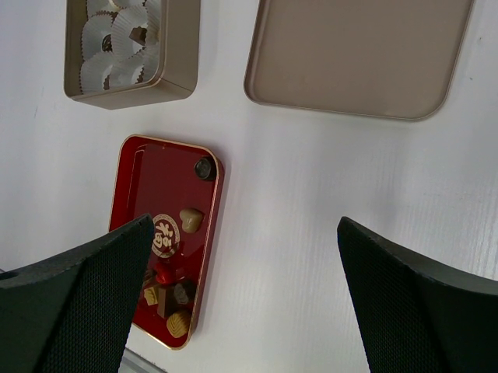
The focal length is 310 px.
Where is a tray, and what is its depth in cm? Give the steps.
Location: (376, 58)
Edge pixels: (249, 59), (456, 59)
Size in the image = 456 - 249 = 207 px
True size ≈ 19.0 cm
Distance from the camera = focal length · true size / size in the image = 310 · 19.0 / 207 = 28.5 cm
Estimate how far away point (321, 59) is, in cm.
29.0
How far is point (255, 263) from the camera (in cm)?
32.1
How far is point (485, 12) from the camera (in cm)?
22.7
